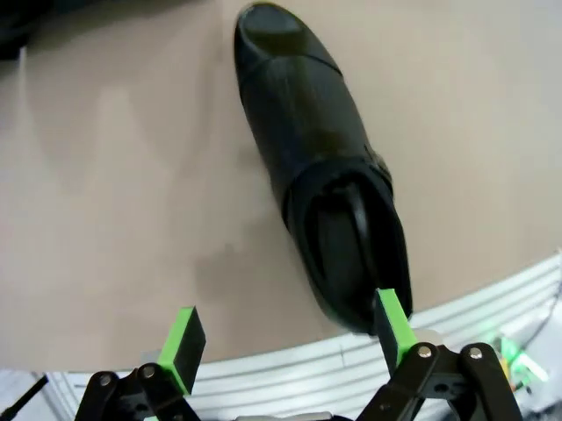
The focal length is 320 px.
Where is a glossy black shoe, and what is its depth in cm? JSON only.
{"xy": [330, 181], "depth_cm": 18.0}
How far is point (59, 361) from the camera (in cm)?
27.3
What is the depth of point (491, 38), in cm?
27.2
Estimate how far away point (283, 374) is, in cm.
44.1
